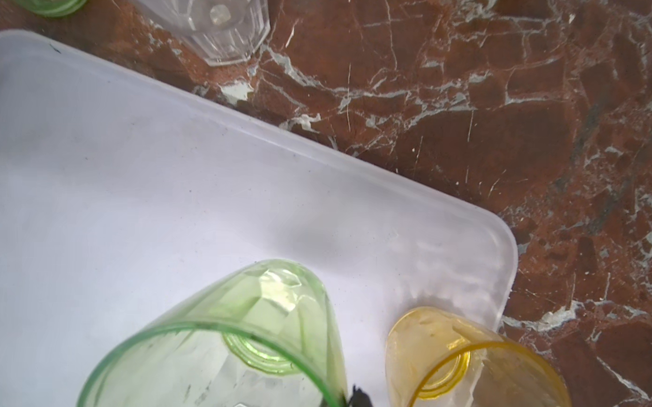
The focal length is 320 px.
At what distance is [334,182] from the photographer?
0.23 meters

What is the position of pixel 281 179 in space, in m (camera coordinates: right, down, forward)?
(-0.031, -0.015, 0.228)

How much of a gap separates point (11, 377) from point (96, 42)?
0.22 metres

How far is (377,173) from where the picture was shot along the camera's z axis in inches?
8.81

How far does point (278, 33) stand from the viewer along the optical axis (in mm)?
233

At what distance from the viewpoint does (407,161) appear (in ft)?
0.77

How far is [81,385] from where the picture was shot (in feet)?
0.73

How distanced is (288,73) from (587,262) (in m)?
0.27

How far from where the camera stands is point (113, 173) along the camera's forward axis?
226mm

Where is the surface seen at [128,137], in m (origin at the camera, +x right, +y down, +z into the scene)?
(-0.133, -0.041, 0.226)

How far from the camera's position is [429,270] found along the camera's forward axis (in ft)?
0.75

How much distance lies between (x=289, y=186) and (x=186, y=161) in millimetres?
72

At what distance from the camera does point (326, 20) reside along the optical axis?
0.767 feet

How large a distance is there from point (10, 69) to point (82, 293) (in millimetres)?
145

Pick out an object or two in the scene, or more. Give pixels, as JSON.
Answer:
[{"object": "short green glass", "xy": [204, 381]}]

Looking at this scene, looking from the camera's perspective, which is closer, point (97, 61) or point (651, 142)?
point (97, 61)
